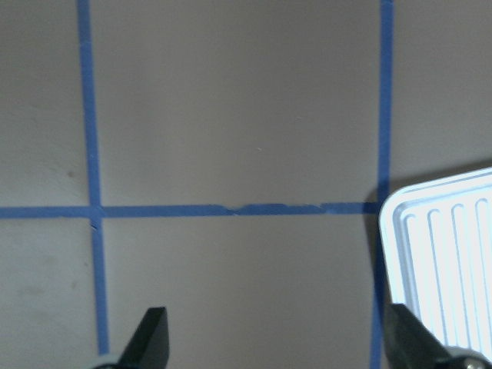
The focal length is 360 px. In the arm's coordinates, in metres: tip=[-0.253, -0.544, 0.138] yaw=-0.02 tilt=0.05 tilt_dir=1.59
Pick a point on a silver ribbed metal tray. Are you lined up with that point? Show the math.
Silver ribbed metal tray: at (434, 222)
Going straight down, the gripper lands at: (262, 241)
Offset right in the image ≈ 0.145 m
Offset up in the image ≈ 0.013 m
Image right, in the arm's axes = (cos(yaw), sin(yaw)) = (cos(-0.02), sin(-0.02)) = (1.000, -0.020)
Image up, in the arm's axes = (-sin(yaw), cos(yaw)) = (0.020, 1.000)
Move = offset right × image right + offset up × image up = 0.145 × (1.000, -0.020) + 0.013 × (0.020, 1.000) = (0.145, 0.010) m
Goal = tip + move = (-0.253, -0.544) + (0.145, 0.010) = (-0.108, -0.534) m
Length of the move = √(0.145² + 0.010²) = 0.145 m
Lined up (within 0.02 m)? 0.145 ≥ 0.02, so no
